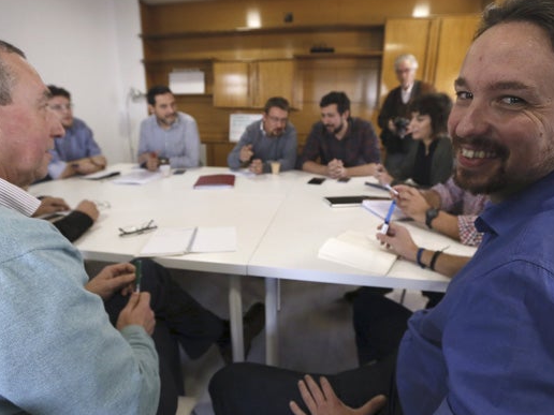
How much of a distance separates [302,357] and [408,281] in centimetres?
96

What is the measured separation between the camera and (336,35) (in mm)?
4340

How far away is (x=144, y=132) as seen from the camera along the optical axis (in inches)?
118

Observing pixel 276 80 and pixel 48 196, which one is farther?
pixel 276 80

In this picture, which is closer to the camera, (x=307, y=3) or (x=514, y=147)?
(x=514, y=147)

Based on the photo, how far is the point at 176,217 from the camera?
4.92 ft

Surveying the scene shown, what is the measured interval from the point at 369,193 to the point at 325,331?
86cm

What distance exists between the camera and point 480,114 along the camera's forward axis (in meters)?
0.63

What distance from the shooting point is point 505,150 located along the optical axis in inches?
24.4

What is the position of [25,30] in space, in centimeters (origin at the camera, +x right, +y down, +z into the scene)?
(-269, -190, 330)

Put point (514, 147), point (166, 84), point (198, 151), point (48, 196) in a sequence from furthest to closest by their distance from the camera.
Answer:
point (166, 84)
point (198, 151)
point (48, 196)
point (514, 147)

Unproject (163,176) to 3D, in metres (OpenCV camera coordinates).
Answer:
(-0.85, -0.24, 2.34)

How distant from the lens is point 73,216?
4.29 feet

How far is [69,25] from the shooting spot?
3.87 meters

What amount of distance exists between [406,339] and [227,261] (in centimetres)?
59

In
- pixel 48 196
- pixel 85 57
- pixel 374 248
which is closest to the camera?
pixel 374 248

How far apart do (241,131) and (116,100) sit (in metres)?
1.97

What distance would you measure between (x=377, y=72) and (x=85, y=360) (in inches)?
188

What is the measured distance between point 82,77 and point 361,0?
3898mm

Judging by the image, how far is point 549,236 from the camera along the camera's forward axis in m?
0.49

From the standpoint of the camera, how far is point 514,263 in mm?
481

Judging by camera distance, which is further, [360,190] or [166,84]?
[166,84]

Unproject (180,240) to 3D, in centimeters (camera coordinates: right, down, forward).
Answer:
(-37, 13, 123)
